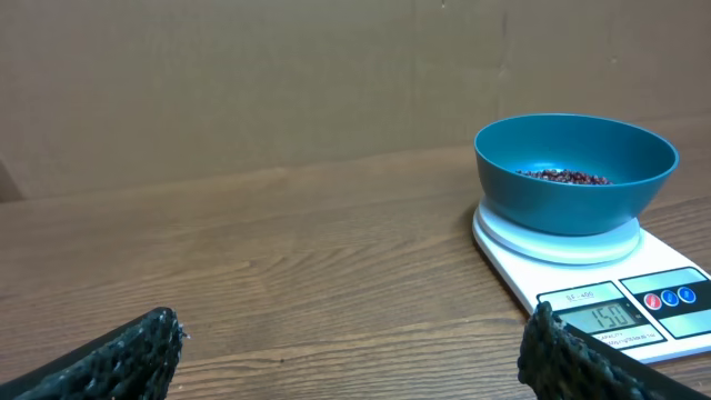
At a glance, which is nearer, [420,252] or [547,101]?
[420,252]

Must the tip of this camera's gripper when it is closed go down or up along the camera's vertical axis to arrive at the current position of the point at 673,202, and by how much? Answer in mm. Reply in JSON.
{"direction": "up", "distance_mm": 32}

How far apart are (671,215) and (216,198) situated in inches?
22.83

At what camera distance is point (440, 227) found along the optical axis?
16.55 inches

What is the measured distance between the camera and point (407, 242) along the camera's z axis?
401 millimetres

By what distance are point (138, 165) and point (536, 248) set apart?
1.942ft

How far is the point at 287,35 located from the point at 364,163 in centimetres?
22.5

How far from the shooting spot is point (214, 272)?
38.6 cm

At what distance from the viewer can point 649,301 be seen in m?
0.276

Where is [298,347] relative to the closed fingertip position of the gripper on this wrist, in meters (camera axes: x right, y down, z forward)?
(-0.047, 0.086, 0.199)

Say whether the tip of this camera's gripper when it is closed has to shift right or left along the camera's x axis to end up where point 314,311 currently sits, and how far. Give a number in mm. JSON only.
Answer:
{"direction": "left", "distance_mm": 37}

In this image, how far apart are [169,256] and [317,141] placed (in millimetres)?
291

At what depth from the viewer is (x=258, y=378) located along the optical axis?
272mm

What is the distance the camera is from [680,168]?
1.600 feet

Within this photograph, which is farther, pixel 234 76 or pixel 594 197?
pixel 234 76

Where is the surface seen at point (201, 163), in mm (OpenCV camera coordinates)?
(-260, -62, 600)

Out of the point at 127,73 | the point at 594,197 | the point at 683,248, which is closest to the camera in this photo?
the point at 594,197

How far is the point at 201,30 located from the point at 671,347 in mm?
616

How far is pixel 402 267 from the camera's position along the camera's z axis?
0.366 meters

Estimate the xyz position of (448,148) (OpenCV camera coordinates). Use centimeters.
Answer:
(15.5, -9.0, 61.7)

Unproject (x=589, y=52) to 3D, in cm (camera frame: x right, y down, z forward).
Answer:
(38.1, -24.4, 58.7)

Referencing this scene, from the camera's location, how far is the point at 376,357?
0.916ft

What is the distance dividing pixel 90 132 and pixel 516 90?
688 millimetres

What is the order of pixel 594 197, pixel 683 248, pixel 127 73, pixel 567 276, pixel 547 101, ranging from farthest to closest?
1. pixel 547 101
2. pixel 127 73
3. pixel 683 248
4. pixel 567 276
5. pixel 594 197

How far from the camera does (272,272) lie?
378mm

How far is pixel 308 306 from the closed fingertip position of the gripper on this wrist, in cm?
24.9

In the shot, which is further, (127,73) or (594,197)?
(127,73)
